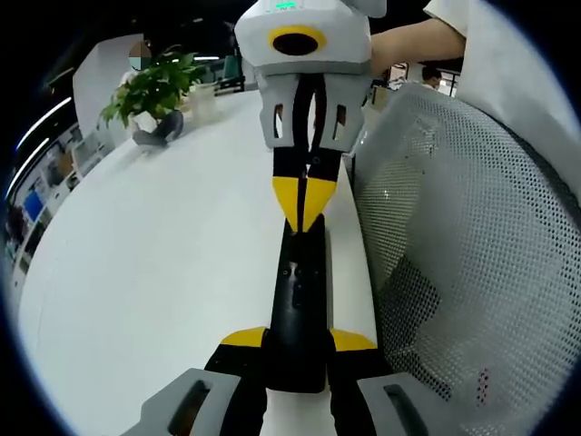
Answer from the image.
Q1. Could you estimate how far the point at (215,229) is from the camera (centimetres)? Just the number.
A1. 19.4

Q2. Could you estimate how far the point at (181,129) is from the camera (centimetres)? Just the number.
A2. 42.0

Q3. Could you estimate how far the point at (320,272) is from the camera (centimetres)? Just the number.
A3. 14.9

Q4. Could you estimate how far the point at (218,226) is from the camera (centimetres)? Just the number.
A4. 19.7

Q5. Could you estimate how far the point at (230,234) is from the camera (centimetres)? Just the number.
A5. 18.9

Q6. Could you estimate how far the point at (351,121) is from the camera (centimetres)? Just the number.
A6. 11.5

